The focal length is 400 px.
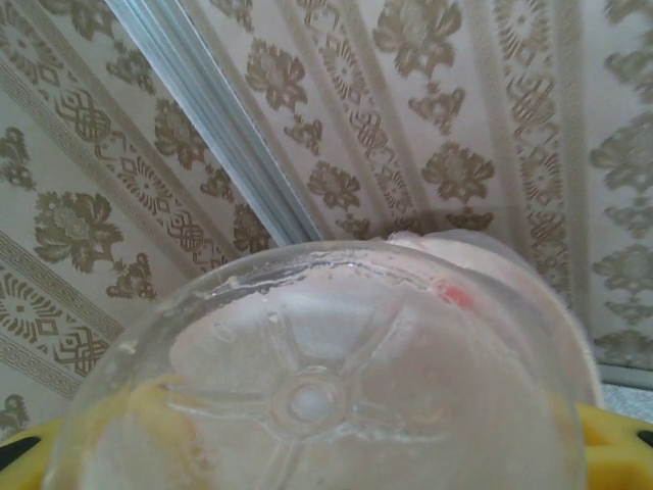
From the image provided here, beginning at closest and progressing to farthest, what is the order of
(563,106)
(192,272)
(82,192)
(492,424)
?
(492,424) < (563,106) < (82,192) < (192,272)

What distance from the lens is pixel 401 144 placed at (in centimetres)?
37.7

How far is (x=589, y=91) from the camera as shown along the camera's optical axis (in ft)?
0.917

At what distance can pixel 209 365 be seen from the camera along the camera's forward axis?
9.2cm

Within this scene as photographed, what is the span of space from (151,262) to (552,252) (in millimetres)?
395

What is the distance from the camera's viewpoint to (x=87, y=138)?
325 millimetres

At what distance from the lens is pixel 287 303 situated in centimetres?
10.9

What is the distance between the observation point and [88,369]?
324 mm

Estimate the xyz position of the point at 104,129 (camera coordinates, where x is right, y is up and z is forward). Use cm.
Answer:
(-19.2, 9.9, 33.6)

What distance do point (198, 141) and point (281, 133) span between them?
0.087 meters

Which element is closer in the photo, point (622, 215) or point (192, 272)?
point (622, 215)

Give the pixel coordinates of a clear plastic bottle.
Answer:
(306, 388)

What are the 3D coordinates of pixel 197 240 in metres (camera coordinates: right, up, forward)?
(-0.139, 0.005, 0.415)

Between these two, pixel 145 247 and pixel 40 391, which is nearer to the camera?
pixel 40 391

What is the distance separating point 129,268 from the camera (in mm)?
355

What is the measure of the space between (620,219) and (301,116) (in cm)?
30.8

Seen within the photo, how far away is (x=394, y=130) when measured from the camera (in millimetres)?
368

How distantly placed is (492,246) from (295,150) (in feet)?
0.782
